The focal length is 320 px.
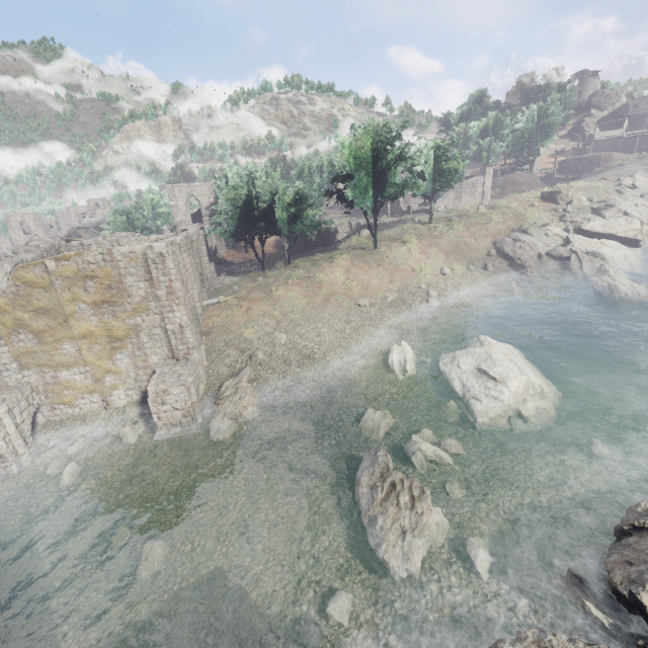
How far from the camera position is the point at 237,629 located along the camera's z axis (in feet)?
33.2

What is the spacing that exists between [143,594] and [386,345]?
18.4 m

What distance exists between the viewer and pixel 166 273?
1867 centimetres

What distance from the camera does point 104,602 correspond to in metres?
11.6

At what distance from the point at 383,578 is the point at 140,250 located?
19103 millimetres

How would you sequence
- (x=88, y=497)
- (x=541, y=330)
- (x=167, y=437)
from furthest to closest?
(x=541, y=330)
(x=167, y=437)
(x=88, y=497)

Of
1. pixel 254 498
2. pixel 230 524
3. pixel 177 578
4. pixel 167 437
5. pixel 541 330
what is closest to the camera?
pixel 177 578

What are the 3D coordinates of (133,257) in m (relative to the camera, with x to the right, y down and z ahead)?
(-10.71, -3.72, 18.19)

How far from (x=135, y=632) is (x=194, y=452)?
734cm

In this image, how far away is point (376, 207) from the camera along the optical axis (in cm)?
3291

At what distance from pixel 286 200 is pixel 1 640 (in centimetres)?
3327

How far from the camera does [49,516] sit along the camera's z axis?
591 inches

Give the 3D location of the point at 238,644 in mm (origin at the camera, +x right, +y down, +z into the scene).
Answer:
(-2581, 9667, 9773)

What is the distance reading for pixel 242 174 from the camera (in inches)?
1785

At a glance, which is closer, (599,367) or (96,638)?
(96,638)

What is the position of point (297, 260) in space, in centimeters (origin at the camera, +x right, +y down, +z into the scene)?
(-297, -700, 3584)

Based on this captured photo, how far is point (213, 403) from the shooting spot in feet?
65.5

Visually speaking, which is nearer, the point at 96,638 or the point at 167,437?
the point at 96,638

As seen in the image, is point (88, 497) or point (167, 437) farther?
point (167, 437)

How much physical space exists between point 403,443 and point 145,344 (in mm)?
16064

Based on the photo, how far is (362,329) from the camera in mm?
25828

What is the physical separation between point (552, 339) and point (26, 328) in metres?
33.9

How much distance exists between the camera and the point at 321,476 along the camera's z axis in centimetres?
1479
